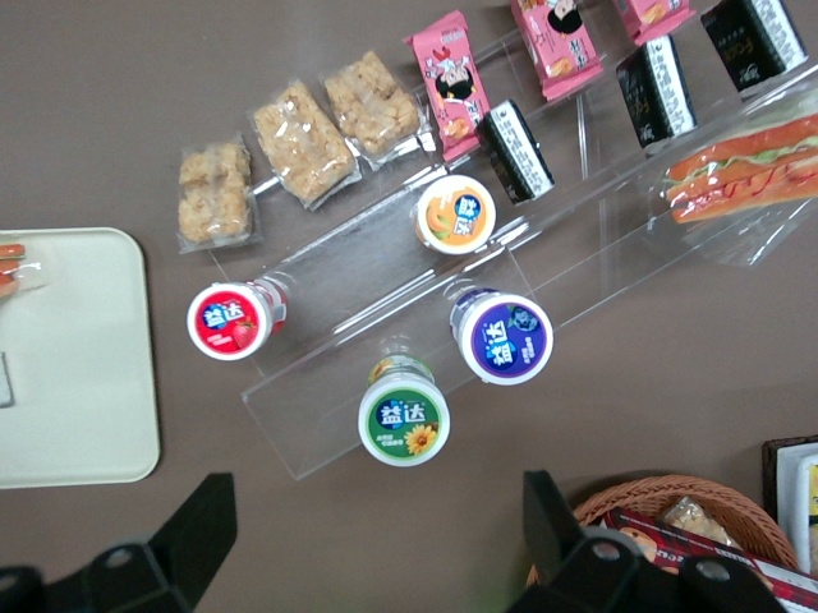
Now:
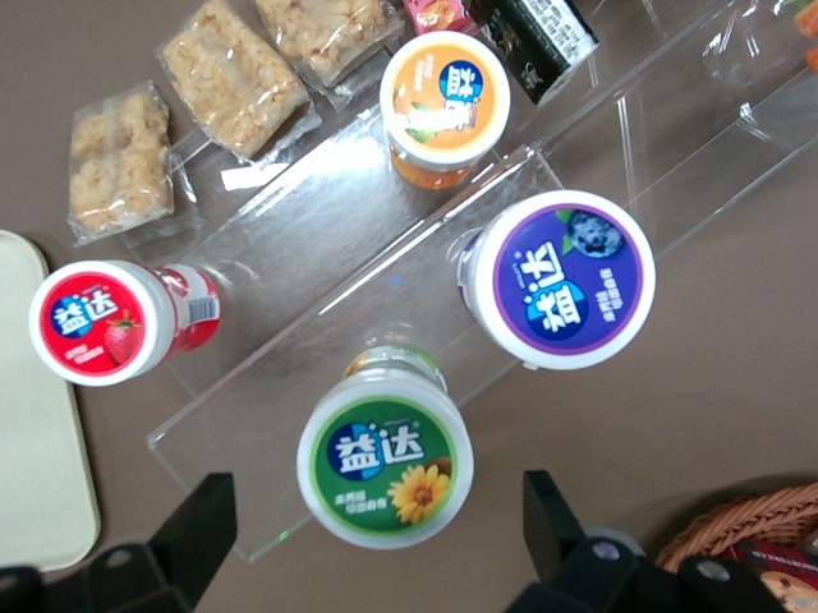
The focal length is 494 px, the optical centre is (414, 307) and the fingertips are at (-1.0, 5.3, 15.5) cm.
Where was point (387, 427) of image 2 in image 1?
[408, 403]
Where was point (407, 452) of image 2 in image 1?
[416, 417]
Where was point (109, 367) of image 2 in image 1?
[233, 349]
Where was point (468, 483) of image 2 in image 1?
[445, 437]
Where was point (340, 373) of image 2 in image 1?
[371, 367]
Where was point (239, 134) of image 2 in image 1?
[306, 188]
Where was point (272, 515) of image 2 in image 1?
[314, 452]
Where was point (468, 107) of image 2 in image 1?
[470, 222]
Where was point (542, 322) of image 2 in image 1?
[493, 360]
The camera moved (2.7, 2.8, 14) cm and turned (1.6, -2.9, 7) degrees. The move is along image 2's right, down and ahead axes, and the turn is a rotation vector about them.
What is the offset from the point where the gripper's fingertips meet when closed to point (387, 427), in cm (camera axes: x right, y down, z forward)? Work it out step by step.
Same point in image 1: (408, 403)
Lens distortion: small
Corrected for the turn = (408, 403) rotated by (-1.6, 2.9, -7) degrees = (446, 416)
Parallax in x = 446 - 387 = 59 px
Pixels from centre = 446 - 414 = 32 px
Depth = (focal length * move right - pixels from centre * move ahead) / parallax = (494 * 2.7 - 32 * 14) / 59 = (1333.8 - 448) / 59 = 885.8 / 59 = 15.0 cm
Right of the camera = (x - centre x) * depth / focal length = (387 - 414) * 15.0 / 494 = -0.8 cm
Down from the camera = (y - centre y) * depth / focal length = (427 - 307) * 15.0 / 494 = 3.6 cm
Offset = (right, down, depth) - fingertips = (-0.8, 3.6, 15.0) - (-1.0, 5.3, 15.5) = (0.2, -1.7, -0.5) cm
Is that point where the fingertips would close? maybe
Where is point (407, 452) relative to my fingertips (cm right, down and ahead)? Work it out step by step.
Same point in image 1: (416, 417)
Lens distortion: small
Corrected for the turn = (416, 417) rotated by (-1.6, 2.9, -7) degrees = (455, 429)
Parallax in x = 455 - 407 = 48 px
Pixels from centre = 455 - 414 = 41 px
Depth = (focal length * move right - pixels from centre * move ahead) / parallax = (494 * 2.7 - 41 * 14) / 48 = (1333.8 - 574) / 48 = 759.8 / 48 = 15.8 cm
Right of the camera = (x - centre x) * depth / focal length = (407 - 414) * 15.8 / 494 = -0.2 cm
Down from the camera = (y - centre y) * depth / focal length = (452 - 307) * 15.8 / 494 = 4.6 cm
Offset = (right, down, depth) - fingertips = (-0.2, 4.6, 15.8) - (-1.0, 5.3, 15.5) = (0.8, -0.7, 0.3) cm
Is that point where the fingertips would close? yes
